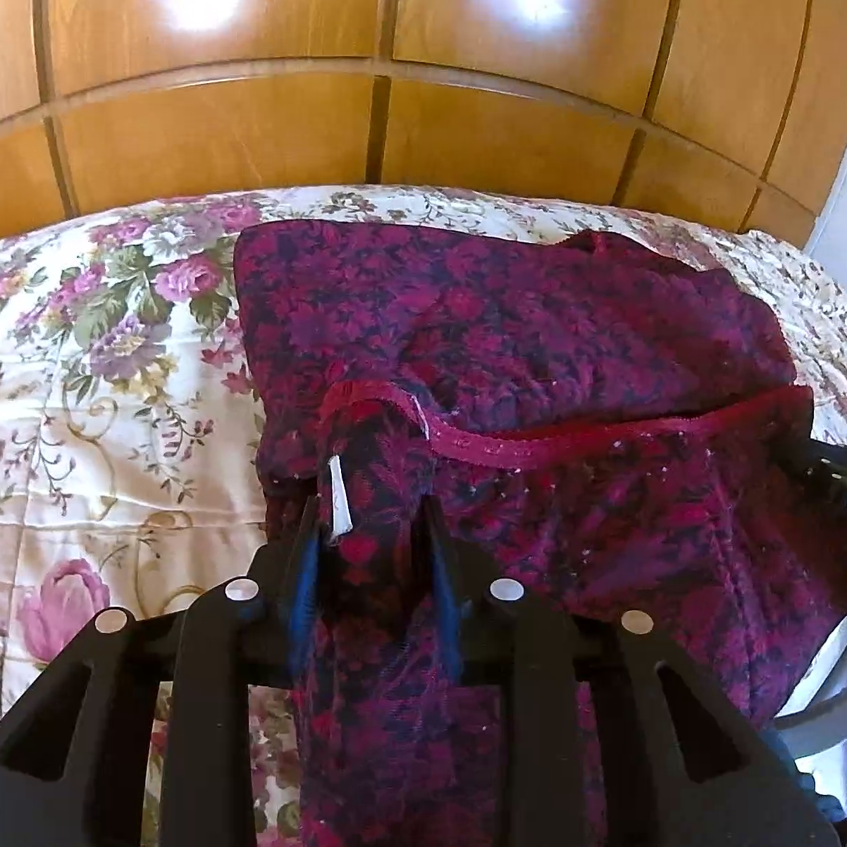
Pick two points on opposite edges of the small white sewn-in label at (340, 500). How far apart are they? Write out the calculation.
Real size ≈ 1.9 cm
Opposite edges: (339, 458), (341, 534)
Size in pixels = √((341 − 339)² + (534 − 458)²) = 76 px
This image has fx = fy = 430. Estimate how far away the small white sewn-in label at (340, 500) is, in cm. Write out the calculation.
Depth = focal length × real size / size in pixels = 430 × 1.9 / 76 = 10.8 cm
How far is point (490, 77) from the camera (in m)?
0.39
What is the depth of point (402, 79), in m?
0.39
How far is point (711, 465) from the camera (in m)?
0.14
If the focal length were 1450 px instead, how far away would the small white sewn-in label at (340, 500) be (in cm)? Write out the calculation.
Depth = focal length × real size / size in pixels = 1450 × 1.9 / 76 = 36.2 cm
